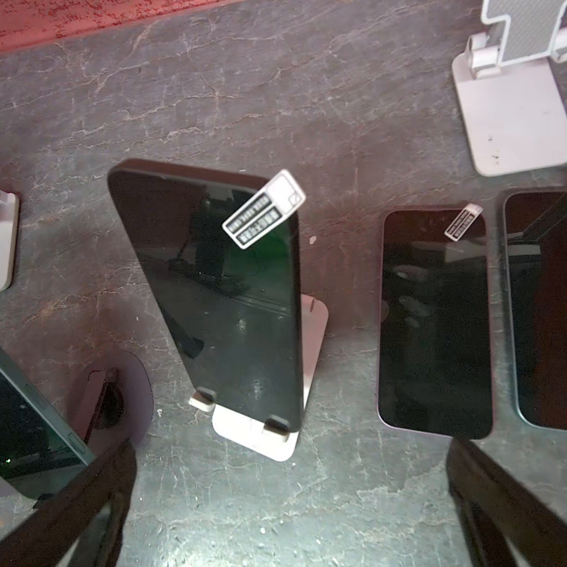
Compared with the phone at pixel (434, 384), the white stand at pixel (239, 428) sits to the left in the photo.
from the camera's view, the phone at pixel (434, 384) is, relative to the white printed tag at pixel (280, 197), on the right.
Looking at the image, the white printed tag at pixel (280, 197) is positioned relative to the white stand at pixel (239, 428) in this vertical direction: up.
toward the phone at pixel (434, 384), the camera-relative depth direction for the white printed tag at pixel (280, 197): farther
